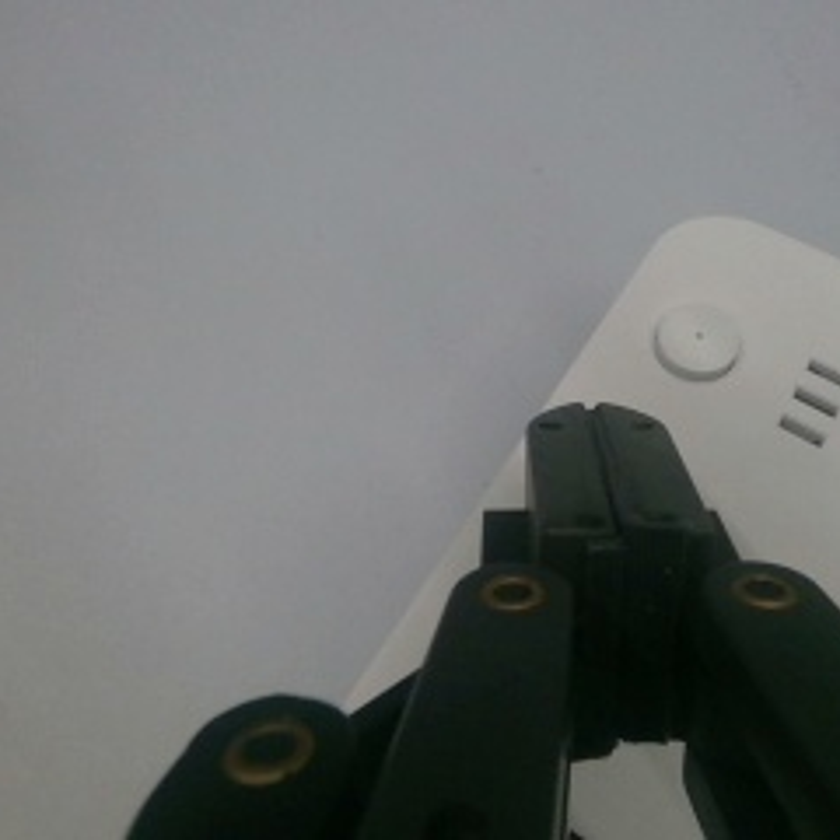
the round button @ <694, 341> width (real) (mm) = 15
